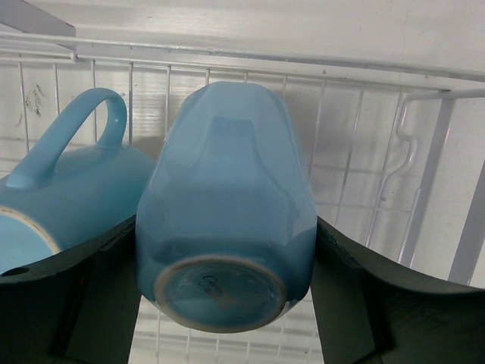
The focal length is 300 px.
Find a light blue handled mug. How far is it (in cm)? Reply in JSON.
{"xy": [226, 215], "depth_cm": 10.1}
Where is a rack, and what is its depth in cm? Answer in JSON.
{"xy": [374, 123], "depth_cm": 24.5}
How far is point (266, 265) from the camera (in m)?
0.10
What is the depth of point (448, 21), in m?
0.22
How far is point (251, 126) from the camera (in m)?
0.13
